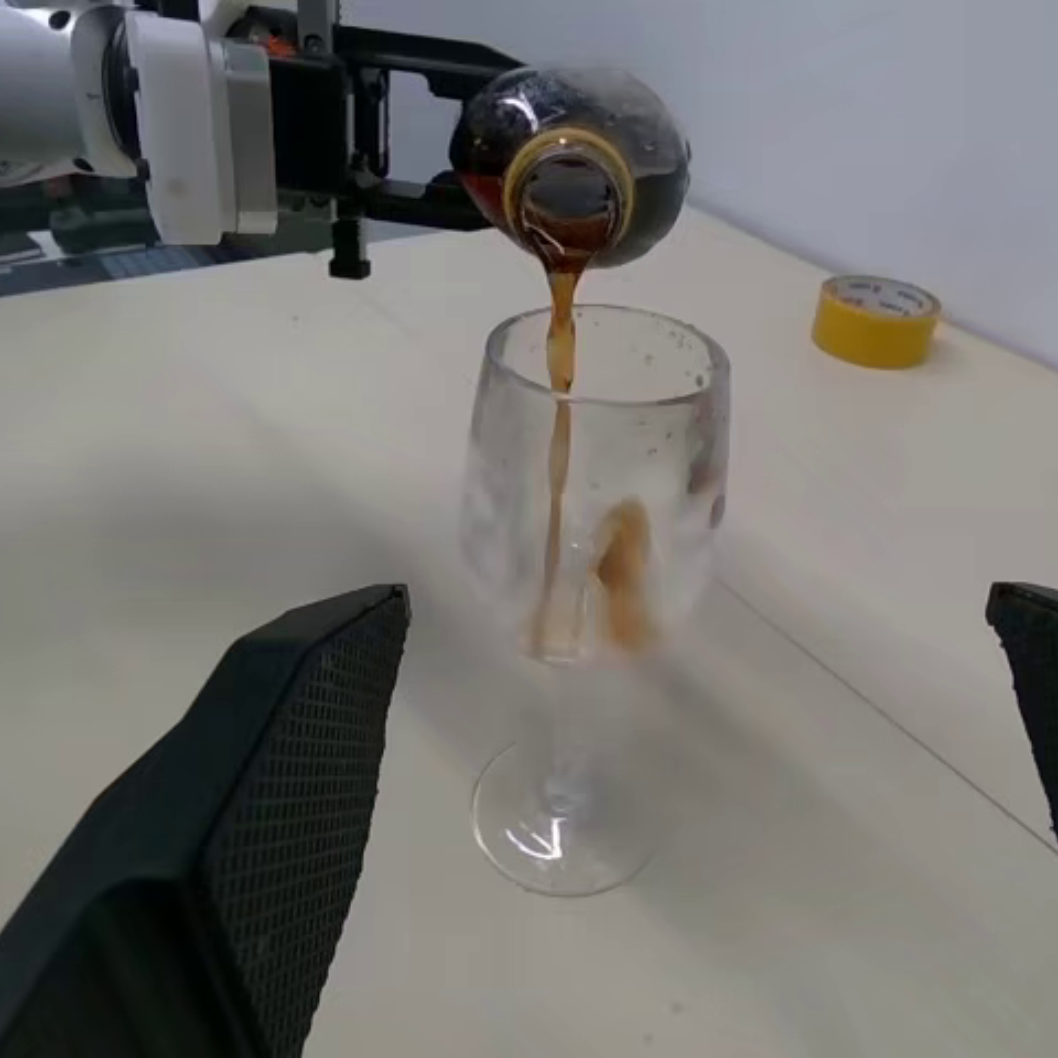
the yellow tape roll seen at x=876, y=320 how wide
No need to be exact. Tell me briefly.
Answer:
Measured across, the yellow tape roll seen at x=876, y=320 comes to 8 centimetres.
